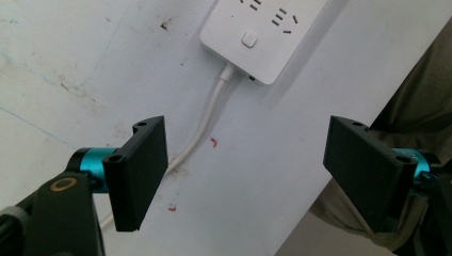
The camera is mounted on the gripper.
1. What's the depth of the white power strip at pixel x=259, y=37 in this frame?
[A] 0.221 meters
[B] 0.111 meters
A
